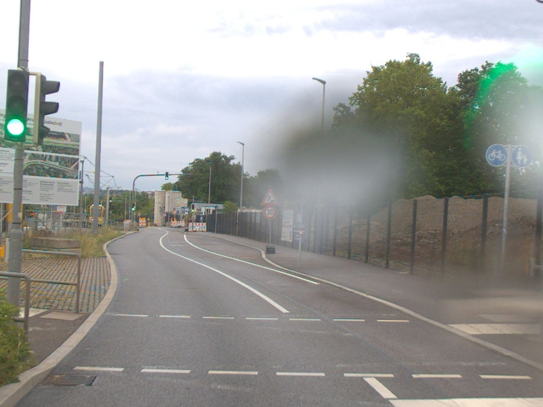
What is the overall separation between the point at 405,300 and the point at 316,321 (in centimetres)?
301

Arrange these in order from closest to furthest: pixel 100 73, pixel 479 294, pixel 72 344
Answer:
pixel 72 344
pixel 479 294
pixel 100 73

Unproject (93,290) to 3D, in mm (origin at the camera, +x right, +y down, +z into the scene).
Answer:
(-3648, 1706, 14512)

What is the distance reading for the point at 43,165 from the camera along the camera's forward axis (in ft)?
82.9

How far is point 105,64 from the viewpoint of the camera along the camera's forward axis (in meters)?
41.9

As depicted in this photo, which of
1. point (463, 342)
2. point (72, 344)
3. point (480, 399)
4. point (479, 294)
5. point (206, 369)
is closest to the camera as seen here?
point (480, 399)

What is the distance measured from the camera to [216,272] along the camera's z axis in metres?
20.6

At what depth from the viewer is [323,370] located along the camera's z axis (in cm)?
729

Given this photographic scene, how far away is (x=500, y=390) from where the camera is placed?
6.53 m

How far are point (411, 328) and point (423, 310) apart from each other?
5.95 feet

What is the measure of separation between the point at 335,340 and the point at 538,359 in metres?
2.56

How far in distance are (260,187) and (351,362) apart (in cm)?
2553

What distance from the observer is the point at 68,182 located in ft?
85.9

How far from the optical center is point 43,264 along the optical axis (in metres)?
20.6

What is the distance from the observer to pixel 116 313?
11424mm

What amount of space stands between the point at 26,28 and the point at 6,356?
15.8 ft

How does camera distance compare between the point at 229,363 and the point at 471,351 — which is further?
the point at 471,351

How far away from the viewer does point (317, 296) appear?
46.9 ft

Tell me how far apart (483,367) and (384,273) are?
12.8 meters

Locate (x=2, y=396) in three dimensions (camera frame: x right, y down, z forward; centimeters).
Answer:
(-215, 147, 565)

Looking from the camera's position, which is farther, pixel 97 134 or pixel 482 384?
pixel 97 134

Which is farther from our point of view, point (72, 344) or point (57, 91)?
point (57, 91)

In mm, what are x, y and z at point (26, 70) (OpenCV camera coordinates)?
(-3112, -1610, 9039)
